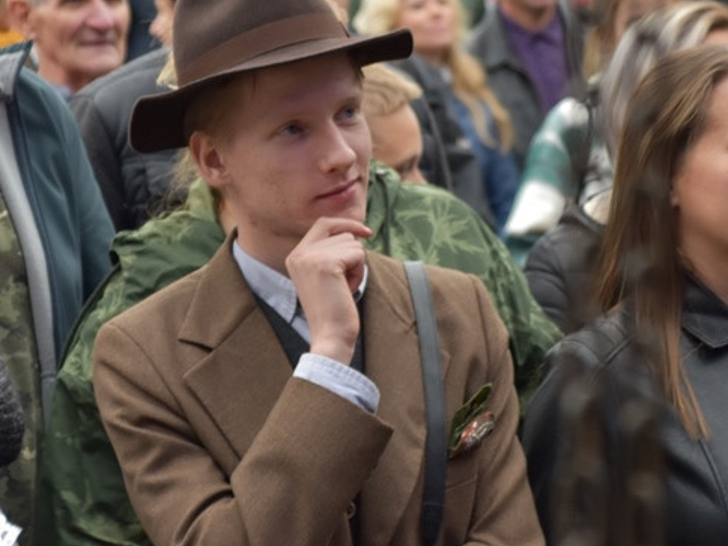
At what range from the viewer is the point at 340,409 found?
2.80 meters

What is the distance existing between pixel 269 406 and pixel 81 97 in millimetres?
2123

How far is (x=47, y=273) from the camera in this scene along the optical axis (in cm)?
395

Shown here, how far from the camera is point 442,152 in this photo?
531 cm

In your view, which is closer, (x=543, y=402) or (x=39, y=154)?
(x=543, y=402)

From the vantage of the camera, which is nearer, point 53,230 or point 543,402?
point 543,402

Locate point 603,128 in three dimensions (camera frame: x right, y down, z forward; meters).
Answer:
(0.19, -0.12, 1.53)

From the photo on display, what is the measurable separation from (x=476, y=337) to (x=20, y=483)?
1.18 meters

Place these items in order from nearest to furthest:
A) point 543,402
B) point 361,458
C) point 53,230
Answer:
point 361,458, point 543,402, point 53,230

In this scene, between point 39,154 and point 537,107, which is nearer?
point 39,154

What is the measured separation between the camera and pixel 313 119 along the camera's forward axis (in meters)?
3.11

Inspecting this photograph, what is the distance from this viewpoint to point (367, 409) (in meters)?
2.86

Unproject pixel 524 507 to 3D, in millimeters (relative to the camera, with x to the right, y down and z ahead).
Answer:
(261, 383, 3118)

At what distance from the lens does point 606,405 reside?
1882 mm

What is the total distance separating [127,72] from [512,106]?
9.67 feet

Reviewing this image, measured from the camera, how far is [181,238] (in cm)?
360

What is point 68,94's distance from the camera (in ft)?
20.4

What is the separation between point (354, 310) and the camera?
2.92 m

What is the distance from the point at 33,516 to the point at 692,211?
1.43 meters

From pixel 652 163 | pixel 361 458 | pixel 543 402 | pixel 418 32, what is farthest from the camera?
pixel 418 32

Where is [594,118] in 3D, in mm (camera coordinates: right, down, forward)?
(176, -118, 1448)

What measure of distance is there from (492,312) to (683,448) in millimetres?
394

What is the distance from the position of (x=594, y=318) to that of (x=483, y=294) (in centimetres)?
177
